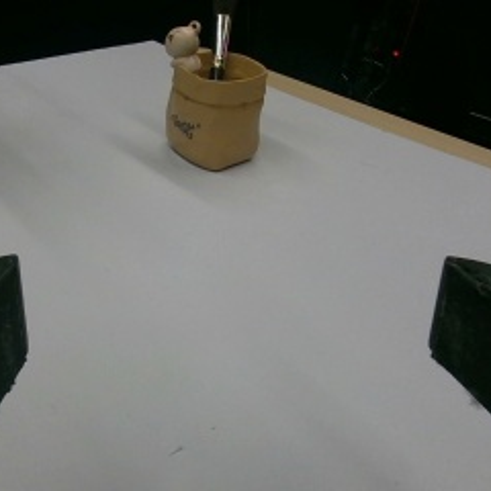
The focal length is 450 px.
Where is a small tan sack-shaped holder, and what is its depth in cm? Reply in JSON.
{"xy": [215, 107], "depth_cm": 33.9}
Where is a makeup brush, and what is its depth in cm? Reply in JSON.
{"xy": [224, 21], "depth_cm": 34.8}
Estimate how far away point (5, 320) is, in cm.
8.2
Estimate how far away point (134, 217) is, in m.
0.317
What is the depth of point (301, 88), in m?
0.595
